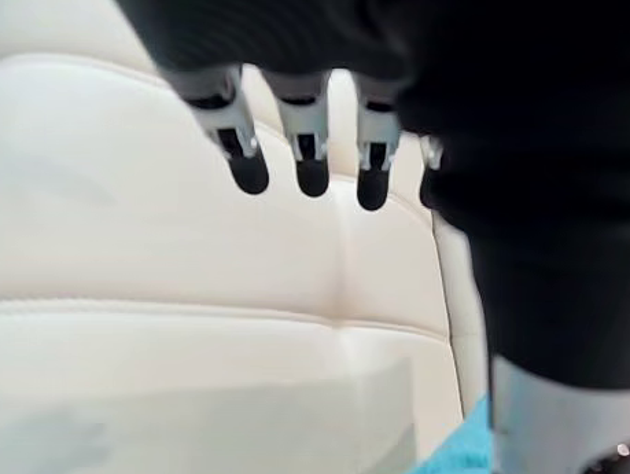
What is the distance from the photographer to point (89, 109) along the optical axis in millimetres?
301

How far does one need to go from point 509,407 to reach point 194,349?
0.252 meters

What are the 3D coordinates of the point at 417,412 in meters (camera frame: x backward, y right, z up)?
(-0.431, 0.113, -0.194)

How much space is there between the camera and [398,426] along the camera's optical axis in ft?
1.322

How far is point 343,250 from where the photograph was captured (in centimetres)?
42.9

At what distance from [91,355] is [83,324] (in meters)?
0.018

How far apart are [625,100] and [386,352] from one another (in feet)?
1.358

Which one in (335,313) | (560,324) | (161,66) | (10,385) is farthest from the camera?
(335,313)

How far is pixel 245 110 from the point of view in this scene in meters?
0.141

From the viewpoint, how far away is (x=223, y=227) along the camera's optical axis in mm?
333

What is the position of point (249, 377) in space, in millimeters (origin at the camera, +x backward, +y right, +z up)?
(-305, -48, -104)

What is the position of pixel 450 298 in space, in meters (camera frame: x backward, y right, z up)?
(-0.569, 0.194, -0.088)

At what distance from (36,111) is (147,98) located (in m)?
0.069

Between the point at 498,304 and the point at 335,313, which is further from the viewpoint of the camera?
the point at 335,313

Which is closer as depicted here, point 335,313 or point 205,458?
point 205,458

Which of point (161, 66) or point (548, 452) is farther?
point (161, 66)

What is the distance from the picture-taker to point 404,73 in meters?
0.062

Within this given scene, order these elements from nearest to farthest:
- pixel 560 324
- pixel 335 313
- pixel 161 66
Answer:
pixel 560 324
pixel 161 66
pixel 335 313

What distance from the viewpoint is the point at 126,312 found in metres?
0.267

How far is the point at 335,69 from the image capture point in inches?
3.17

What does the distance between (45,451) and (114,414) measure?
3.4 cm

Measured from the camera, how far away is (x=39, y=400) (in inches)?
8.94

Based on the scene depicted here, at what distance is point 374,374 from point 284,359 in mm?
117
